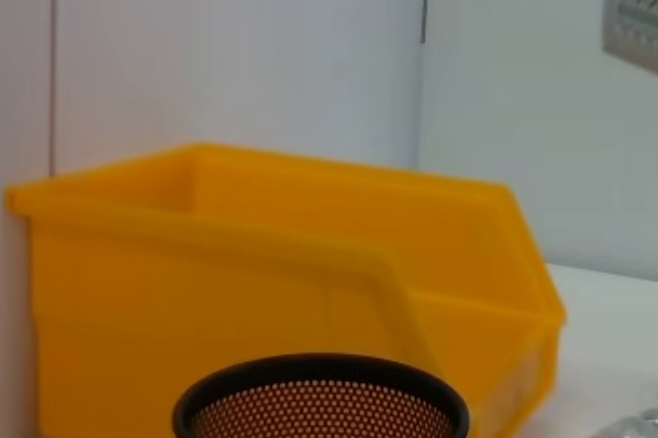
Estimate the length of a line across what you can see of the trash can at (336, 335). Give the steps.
True size ≈ 23.7 cm
Endpoints: (27, 278), (552, 375)
Size in pixels = √((552 − 27)² + (375 − 278)²) = 534 px
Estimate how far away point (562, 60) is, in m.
0.819
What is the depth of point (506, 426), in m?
0.470
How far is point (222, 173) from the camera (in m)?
0.574
